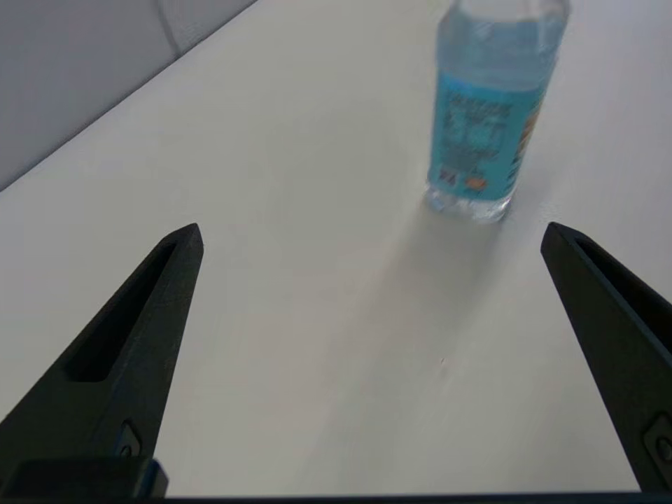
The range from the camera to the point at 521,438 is 22.9 centimetres.
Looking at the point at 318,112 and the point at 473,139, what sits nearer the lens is the point at 473,139.
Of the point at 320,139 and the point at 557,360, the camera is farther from the point at 320,139.
